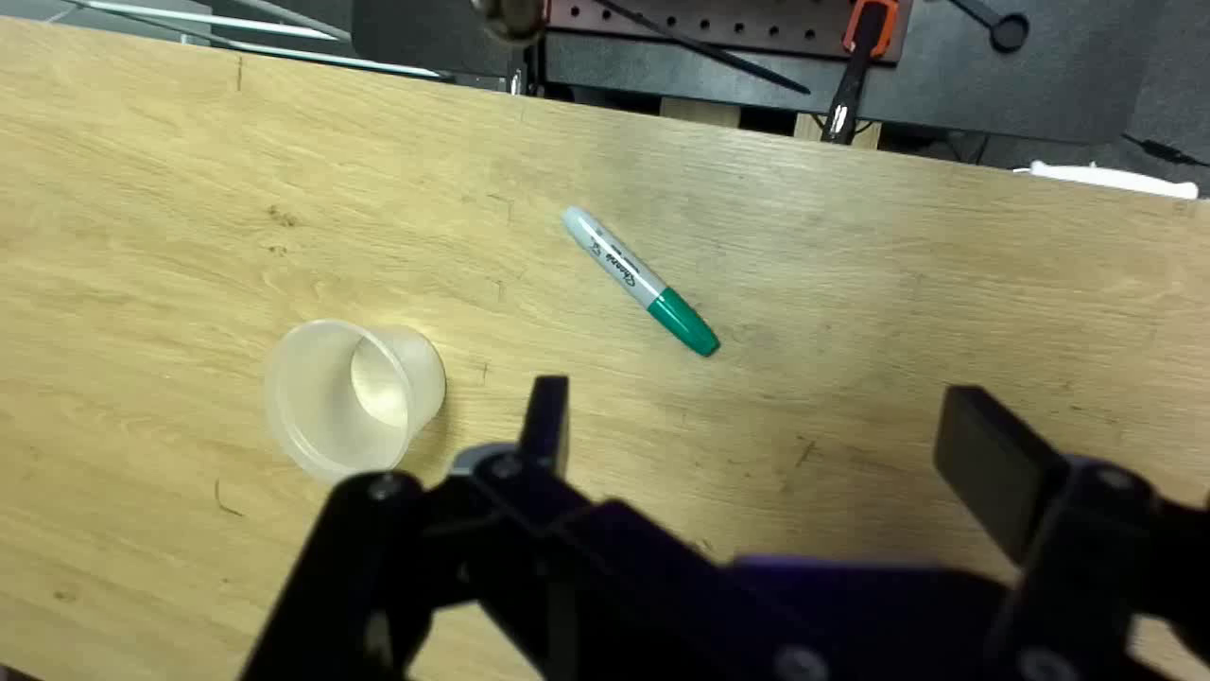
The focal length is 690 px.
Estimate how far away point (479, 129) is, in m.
0.489
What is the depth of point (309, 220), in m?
0.538
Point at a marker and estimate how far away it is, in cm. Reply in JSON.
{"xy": [598, 242], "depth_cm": 47.3}
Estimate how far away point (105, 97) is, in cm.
56.6
